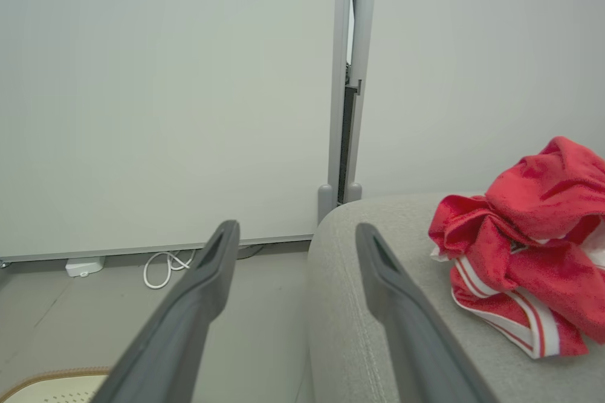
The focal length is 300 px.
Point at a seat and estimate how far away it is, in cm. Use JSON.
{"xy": [349, 338], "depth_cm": 30.4}
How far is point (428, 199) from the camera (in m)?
0.49
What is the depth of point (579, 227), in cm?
22.0
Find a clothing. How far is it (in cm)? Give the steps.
Location: (543, 271)
Edges: (500, 174), (588, 336)
Apparent size = sqrt((588 - 500)**2 + (336 - 174)**2) = 184 px
Real size ~ 14.3 cm
Depth = focal length * real size / apparent size = 300 * 14.3 / 184 = 23.3 cm
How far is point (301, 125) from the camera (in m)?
0.70
